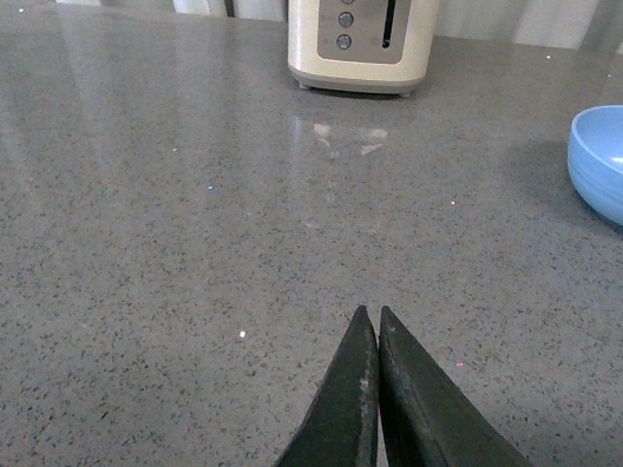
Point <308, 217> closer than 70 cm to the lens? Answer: yes
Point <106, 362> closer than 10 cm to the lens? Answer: no
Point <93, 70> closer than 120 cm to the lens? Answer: yes
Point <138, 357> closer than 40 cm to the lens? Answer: yes
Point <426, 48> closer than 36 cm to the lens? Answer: no
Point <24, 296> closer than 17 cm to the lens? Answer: no
